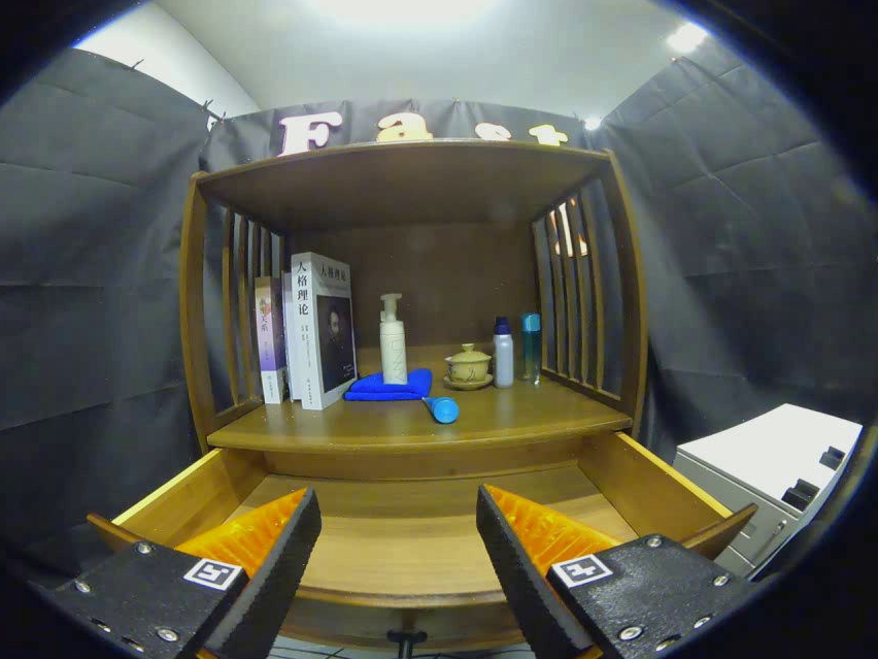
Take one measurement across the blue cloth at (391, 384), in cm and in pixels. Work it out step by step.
True size ≈ 13.8 cm
Endpoints: (350, 387), (431, 383)
Apparent size = √((431 - 350)² + (387 - 383)²) = 81 px
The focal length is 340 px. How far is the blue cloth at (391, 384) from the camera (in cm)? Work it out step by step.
Depth = focal length × true size / apparent size = 340 × 13.8 / 81 = 57.9 cm
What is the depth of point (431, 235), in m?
0.663
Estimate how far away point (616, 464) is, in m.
0.317
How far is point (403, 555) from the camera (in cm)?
29.2
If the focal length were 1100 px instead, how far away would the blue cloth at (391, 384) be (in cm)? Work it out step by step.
Depth = focal length × true size / apparent size = 1100 × 13.8 / 81 = 187.4 cm
